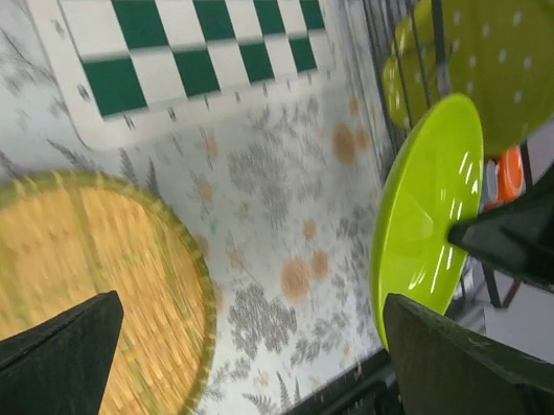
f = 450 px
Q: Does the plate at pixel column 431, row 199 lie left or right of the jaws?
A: Right
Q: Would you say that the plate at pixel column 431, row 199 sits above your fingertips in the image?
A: Yes
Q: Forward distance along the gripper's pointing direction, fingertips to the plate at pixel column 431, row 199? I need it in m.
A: About 0.128 m
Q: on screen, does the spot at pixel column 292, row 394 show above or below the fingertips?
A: Below
